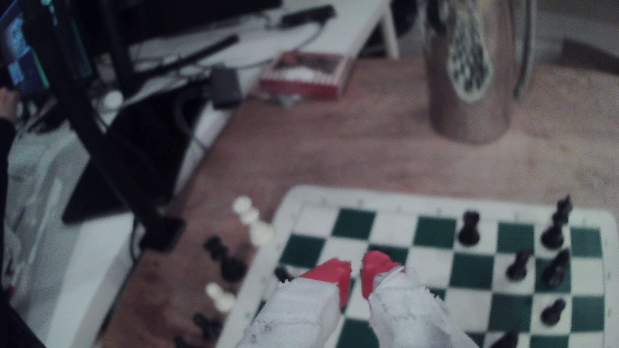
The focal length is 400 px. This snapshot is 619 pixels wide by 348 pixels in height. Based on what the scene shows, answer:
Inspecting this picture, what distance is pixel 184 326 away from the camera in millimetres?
295

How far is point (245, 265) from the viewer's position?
1.055ft

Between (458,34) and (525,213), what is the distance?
157mm

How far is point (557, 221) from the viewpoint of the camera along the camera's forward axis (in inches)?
10.63

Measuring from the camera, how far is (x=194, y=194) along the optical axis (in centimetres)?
39.2

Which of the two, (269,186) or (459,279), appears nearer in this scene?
(459,279)

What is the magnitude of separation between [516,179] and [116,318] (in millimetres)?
394

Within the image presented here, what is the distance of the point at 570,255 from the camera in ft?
0.845

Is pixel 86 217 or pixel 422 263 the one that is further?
pixel 86 217

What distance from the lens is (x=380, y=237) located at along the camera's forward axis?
314mm

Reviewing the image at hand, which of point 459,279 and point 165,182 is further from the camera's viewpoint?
point 165,182

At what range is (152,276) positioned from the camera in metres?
0.335

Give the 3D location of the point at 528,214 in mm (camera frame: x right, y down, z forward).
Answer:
(170, 27, 293)

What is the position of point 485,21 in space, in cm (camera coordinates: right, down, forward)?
(12.6, -12.7, 26.5)

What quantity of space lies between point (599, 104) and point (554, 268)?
0.244 metres

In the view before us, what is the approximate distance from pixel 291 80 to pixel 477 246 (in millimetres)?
277

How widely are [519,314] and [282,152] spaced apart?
0.275 metres

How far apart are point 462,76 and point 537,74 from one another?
0.181 m

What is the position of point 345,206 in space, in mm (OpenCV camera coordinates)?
(17, 21, 341)

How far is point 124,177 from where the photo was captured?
0.300 m

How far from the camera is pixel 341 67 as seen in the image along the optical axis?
1.440ft
